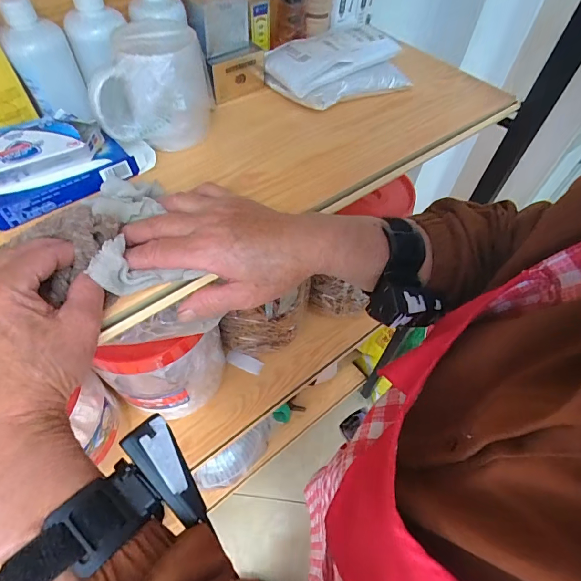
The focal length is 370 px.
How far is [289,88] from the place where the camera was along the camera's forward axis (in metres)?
0.45

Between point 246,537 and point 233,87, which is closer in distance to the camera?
point 233,87

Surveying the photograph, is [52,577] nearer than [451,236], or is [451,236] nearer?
[52,577]

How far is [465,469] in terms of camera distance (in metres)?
0.19

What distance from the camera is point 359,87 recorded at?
0.46m

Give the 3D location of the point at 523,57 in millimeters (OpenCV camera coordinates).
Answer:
(553, -552, 884)

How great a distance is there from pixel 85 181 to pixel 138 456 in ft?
0.85

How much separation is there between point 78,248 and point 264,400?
55.5 cm

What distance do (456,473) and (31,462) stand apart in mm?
223

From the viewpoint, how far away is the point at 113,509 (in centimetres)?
19.9

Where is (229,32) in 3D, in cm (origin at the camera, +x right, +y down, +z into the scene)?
(-6.8, -29.0, 42.0)

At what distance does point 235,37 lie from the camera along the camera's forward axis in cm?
42.6

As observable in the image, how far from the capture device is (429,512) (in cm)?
19.6

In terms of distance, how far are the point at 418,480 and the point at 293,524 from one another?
1.10 metres

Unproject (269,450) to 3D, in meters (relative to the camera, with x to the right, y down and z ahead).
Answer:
(-0.065, 0.500, 1.167)

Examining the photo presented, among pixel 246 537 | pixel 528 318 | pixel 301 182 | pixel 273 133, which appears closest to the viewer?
pixel 528 318

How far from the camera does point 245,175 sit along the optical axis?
1.284ft

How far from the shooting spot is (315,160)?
1.332ft

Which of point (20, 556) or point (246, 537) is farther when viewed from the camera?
point (246, 537)

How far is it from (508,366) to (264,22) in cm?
48.3

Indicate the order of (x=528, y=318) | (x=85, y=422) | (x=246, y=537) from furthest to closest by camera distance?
1. (x=246, y=537)
2. (x=85, y=422)
3. (x=528, y=318)

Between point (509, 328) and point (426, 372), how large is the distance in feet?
0.19

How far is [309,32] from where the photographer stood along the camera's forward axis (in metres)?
0.50
